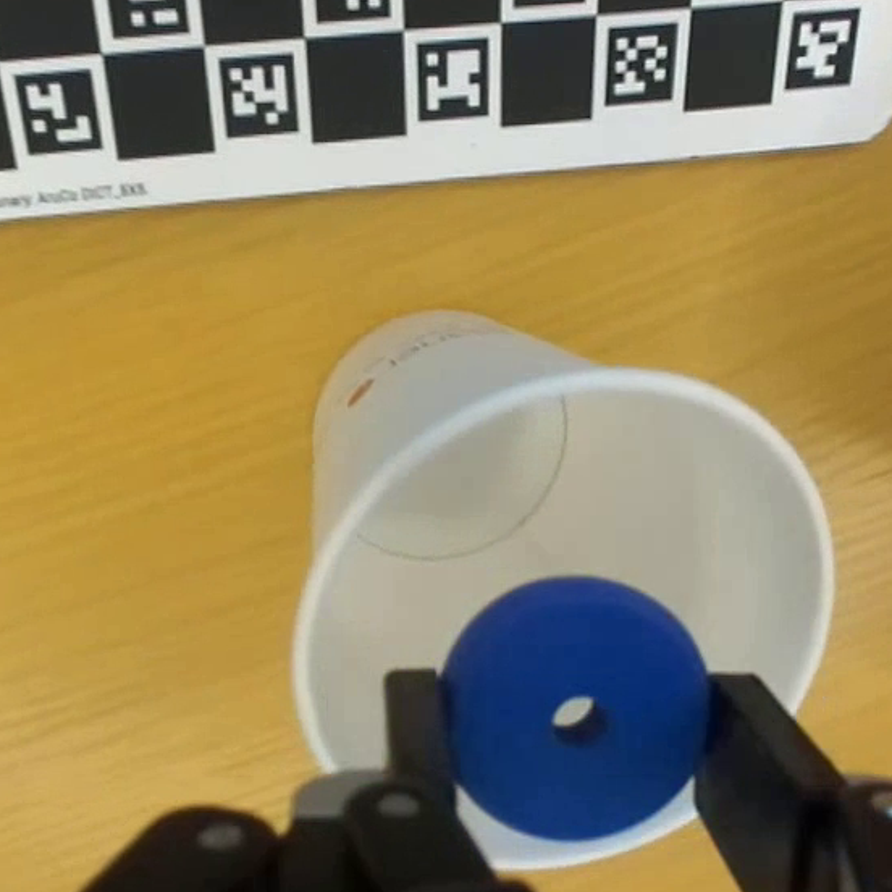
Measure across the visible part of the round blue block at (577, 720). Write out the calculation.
Actual span ≈ 3.9 cm
Opposite edges: (569, 578), (585, 842)
Apparent span = √((585 − 569)² + (842 − 578)²) = 264 px
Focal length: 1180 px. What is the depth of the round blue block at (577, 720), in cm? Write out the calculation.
Depth = focal length × actual span / apparent span = 1180 × 3.9 / 264 = 17.4 cm
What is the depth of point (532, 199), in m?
0.264
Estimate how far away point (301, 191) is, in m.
0.252
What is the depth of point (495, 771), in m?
0.167
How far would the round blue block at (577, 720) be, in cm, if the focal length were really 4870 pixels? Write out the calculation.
Depth = focal length × actual span / apparent span = 4870 × 3.9 / 264 = 71.9 cm
